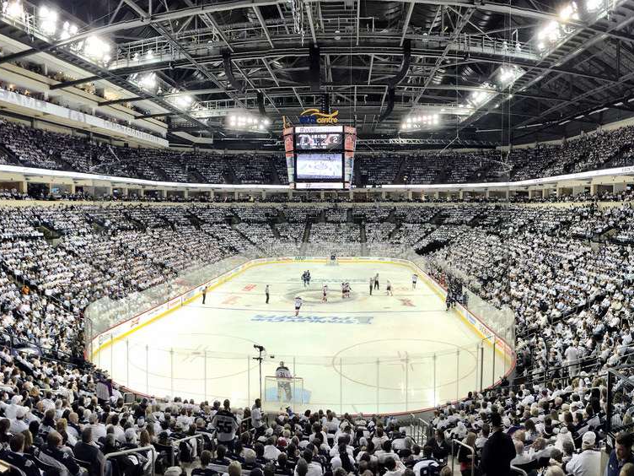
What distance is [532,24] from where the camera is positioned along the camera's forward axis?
19423 mm

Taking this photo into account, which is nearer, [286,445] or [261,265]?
[286,445]

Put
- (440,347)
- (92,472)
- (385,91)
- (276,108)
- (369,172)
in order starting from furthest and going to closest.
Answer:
(369,172) → (276,108) → (385,91) → (440,347) → (92,472)

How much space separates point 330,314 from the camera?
25.9 metres

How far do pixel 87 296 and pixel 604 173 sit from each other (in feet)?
123

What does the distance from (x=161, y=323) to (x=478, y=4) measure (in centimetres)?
2064

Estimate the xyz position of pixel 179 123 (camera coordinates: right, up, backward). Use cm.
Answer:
(-1662, 1384, -5318)

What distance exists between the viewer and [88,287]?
23287mm

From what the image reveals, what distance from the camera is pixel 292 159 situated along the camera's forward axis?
31.2 metres

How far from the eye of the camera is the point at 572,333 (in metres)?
15.7

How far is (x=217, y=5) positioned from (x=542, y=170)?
1650 inches

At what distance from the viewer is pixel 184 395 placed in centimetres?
1447

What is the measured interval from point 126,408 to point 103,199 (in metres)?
39.1

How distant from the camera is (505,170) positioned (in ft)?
179

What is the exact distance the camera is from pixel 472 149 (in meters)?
63.2

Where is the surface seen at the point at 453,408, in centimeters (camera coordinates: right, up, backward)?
(343, -428, -1113)

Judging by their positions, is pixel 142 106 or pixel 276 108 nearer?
pixel 276 108

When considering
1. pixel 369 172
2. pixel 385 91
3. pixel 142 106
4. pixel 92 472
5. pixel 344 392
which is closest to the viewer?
pixel 92 472

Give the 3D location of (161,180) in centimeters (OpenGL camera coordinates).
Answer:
(-1917, 711, -5403)

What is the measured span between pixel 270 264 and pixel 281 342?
2550 cm

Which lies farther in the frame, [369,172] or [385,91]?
[369,172]

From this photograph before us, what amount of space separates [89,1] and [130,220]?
835 inches

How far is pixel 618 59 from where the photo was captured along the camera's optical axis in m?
23.6
